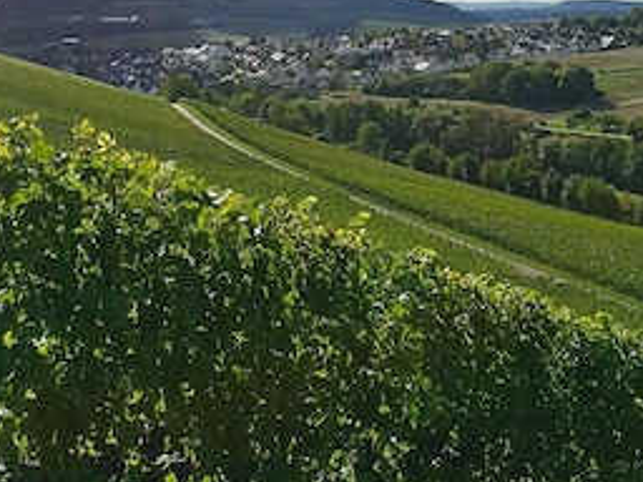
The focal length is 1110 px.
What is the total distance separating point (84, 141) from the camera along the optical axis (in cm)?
919

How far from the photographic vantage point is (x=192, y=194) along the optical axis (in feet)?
29.0

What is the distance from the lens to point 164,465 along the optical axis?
9.86m

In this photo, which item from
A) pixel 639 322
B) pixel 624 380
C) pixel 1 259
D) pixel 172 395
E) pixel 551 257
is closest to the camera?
pixel 1 259

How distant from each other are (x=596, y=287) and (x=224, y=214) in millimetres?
61549

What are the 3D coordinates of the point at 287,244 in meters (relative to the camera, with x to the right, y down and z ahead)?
(-0.30, 0.02, 10.11)

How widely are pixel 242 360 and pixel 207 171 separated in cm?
6391

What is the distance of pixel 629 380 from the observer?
17782 mm

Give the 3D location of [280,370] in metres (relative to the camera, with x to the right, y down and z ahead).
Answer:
(-0.36, 1.12, 9.95)

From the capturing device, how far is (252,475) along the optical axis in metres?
10.3

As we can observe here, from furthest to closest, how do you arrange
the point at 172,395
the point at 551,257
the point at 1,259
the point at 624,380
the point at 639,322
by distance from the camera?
the point at 551,257
the point at 639,322
the point at 624,380
the point at 172,395
the point at 1,259

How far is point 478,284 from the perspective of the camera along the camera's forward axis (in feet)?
48.5

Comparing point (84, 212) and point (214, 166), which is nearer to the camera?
point (84, 212)

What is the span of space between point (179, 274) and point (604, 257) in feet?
226

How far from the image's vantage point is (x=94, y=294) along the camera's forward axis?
7.59m

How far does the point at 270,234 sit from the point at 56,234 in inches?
91.8

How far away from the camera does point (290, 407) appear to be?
33.4 ft

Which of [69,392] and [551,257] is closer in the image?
[69,392]

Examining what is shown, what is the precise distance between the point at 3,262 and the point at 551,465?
1057 centimetres

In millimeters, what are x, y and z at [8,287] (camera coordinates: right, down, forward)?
(-2112, 302, 7652)

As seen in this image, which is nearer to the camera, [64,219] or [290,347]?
[64,219]

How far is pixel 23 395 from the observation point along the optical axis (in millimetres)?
7454

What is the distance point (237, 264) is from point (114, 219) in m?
1.30
